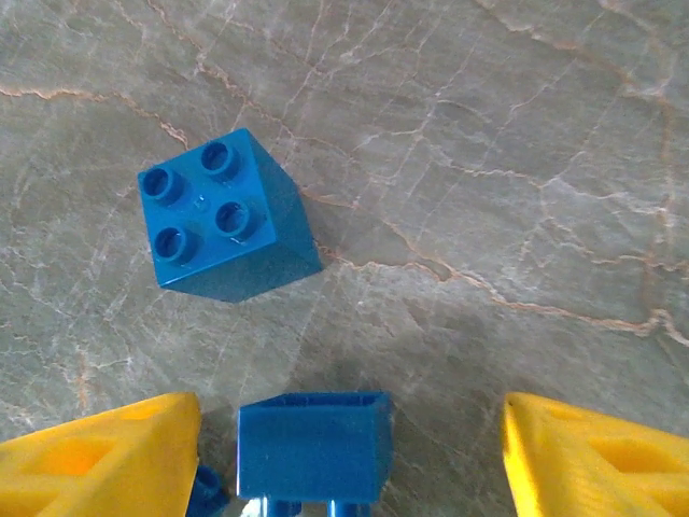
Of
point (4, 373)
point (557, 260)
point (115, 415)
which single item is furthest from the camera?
point (4, 373)

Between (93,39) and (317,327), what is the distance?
156 millimetres

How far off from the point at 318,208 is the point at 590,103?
88 millimetres

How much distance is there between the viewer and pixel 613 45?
12.7cm

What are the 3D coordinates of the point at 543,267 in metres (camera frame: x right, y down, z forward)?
(0.055, 0.004, 0.118)

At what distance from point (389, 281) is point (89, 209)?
0.379ft

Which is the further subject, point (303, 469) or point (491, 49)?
point (491, 49)

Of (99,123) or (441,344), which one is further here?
(99,123)

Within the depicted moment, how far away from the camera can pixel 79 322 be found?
0.481 feet

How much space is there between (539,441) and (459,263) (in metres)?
0.057

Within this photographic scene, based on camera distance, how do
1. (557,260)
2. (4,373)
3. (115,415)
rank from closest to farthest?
1. (115,415)
2. (557,260)
3. (4,373)

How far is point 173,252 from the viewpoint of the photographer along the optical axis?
0.100m

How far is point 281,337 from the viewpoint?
0.130 metres

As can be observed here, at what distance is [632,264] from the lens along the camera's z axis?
11.3 centimetres

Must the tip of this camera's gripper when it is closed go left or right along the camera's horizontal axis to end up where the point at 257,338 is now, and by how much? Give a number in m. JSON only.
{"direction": "left", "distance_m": 0.029}

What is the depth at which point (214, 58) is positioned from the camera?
0.520 feet

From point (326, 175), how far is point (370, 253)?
0.031 metres

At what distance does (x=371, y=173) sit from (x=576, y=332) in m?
0.075

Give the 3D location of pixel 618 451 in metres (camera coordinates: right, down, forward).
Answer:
(0.046, 0.034, 0.071)

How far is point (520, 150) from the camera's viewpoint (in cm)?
12.6

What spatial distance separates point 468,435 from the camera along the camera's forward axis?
4.45 inches

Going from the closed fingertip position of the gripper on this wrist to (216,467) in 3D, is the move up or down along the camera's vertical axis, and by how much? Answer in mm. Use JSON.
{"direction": "down", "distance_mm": 29}

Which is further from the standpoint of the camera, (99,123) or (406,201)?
(99,123)

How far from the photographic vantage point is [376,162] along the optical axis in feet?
0.445

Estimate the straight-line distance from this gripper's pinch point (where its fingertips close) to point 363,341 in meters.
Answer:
0.033

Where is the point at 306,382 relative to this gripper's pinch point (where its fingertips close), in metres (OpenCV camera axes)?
(-0.013, 0.003, 0.032)

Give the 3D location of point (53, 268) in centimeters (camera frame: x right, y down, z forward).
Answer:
(-10.9, 0.5, 15.4)
